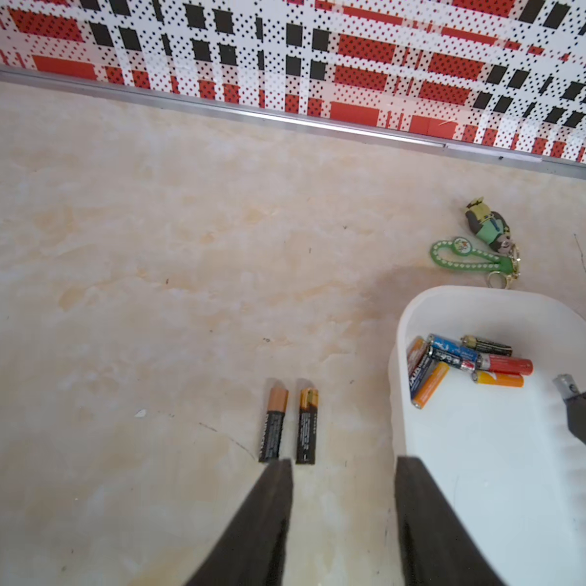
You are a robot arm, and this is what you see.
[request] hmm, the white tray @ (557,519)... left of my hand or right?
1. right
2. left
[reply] 1.
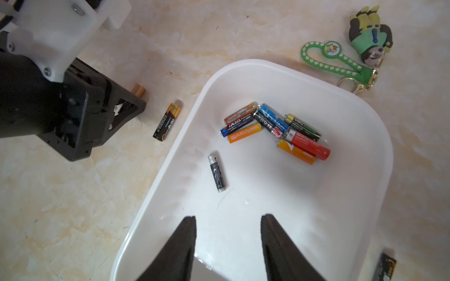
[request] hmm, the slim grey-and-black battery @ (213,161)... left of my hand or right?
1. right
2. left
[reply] 2.
